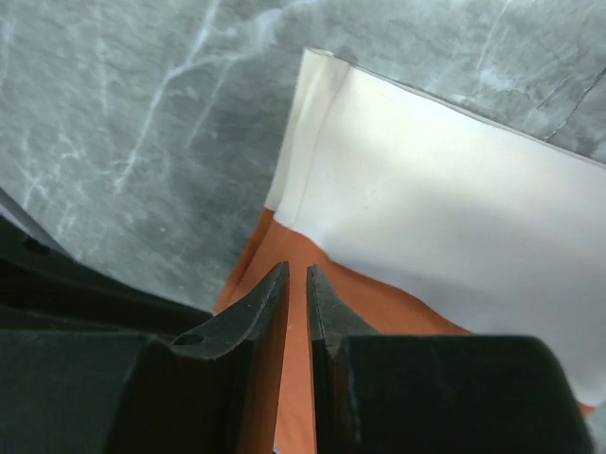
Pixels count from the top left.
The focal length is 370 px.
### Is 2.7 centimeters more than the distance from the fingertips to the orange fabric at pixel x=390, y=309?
No.

